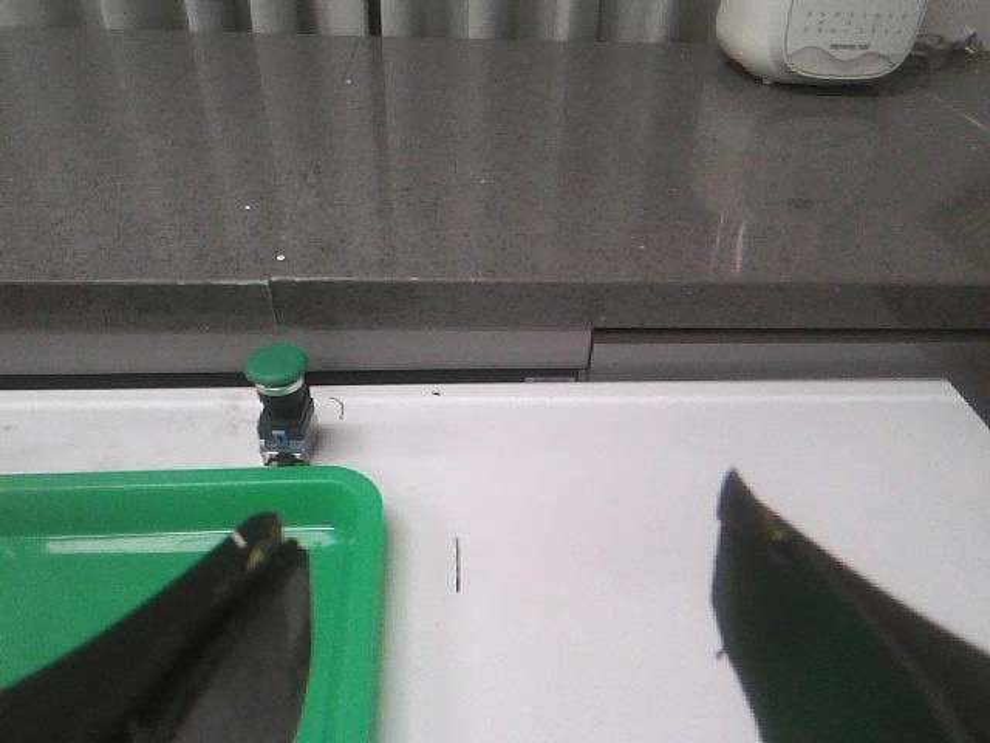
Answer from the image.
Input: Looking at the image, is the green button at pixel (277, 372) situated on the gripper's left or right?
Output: left
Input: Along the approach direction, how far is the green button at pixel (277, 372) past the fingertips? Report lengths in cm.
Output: 33.4
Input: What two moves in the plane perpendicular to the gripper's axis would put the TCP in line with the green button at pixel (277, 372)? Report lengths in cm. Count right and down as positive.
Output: [-13.5, 10.3]
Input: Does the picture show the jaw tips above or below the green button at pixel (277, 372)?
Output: below
